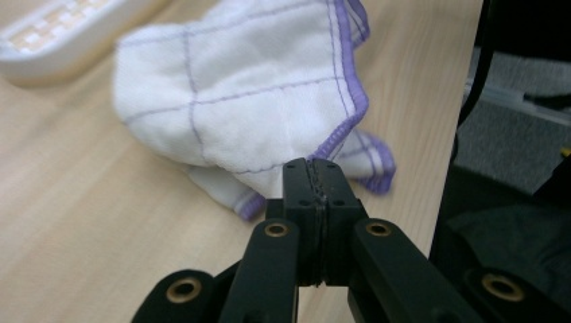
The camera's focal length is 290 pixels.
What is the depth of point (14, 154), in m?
0.182
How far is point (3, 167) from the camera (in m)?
0.176
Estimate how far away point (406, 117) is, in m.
0.211
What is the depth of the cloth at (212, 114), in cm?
15.1
